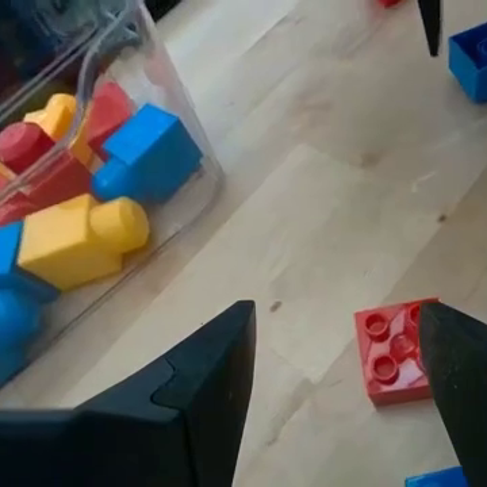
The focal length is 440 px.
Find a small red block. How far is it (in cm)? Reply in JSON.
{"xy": [62, 181], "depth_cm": 23.2}
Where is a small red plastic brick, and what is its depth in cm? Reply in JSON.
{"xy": [23, 142], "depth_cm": 22.9}
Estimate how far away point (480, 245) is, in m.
0.188
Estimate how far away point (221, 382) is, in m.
0.076
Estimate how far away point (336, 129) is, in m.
0.246
